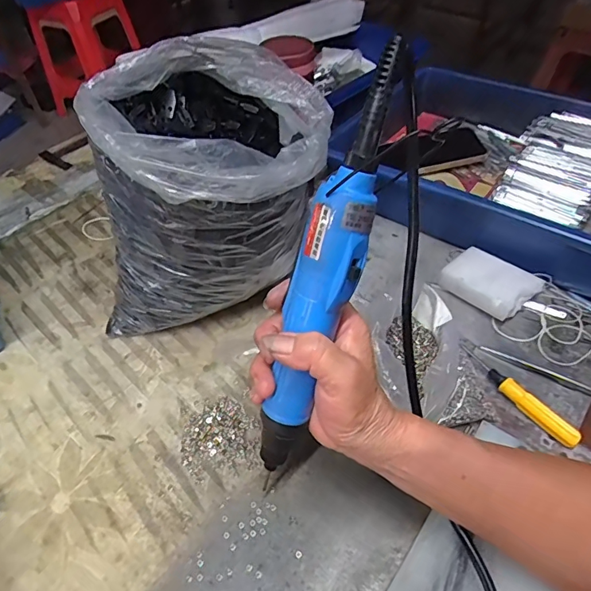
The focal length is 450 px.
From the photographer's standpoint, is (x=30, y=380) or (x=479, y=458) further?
(x=30, y=380)

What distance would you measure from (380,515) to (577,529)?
5.02 inches

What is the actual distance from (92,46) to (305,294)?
185.0cm

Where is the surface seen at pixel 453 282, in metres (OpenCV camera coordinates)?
(0.162, -0.014, 0.458)

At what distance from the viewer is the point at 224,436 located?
1.246ft

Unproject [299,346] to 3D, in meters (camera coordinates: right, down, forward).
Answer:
(0.002, 0.029, 0.255)

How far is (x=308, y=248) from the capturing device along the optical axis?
25.4 centimetres

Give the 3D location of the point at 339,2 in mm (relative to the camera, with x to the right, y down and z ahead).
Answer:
(70, -461, 703)

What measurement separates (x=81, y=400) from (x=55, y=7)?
5.646 ft

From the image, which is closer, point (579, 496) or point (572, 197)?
point (579, 496)

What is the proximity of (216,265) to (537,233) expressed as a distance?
0.310 metres

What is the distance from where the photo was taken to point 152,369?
0.433m

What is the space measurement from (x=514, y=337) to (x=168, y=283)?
1.075ft

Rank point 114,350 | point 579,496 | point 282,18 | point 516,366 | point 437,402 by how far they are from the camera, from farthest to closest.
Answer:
point 282,18
point 114,350
point 516,366
point 437,402
point 579,496

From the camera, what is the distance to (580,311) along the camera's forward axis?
17.25 inches

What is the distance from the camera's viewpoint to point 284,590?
0.307 metres

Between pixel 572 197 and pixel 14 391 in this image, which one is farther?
pixel 572 197

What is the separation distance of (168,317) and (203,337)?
0.043m

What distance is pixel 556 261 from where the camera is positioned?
0.450 m

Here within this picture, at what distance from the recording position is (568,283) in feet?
1.504

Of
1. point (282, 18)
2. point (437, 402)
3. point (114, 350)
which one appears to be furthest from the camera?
point (282, 18)

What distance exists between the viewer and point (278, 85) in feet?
1.271

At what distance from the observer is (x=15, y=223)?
571 mm
